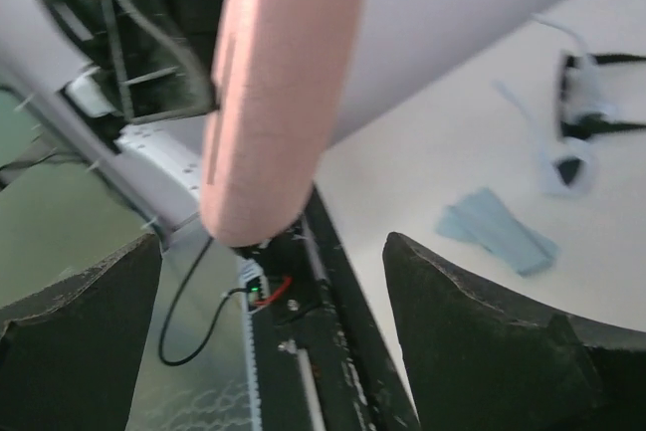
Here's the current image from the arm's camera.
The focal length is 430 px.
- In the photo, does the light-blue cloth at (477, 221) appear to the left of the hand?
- no
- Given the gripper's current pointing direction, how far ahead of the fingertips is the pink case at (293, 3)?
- Projected onto the approach axis, the distance from the fingertips to the pink case at (293, 3) comes to 8.2 centimeters.
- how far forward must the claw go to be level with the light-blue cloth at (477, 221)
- Only counting the approach direction, the light-blue cloth at (477, 221) is forward of the fingertip plane by 20.0 centimeters.
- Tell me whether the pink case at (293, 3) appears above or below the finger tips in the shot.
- The pink case at (293, 3) appears above the finger tips in the shot.
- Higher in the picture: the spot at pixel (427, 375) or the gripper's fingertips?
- The gripper's fingertips are higher in the picture.
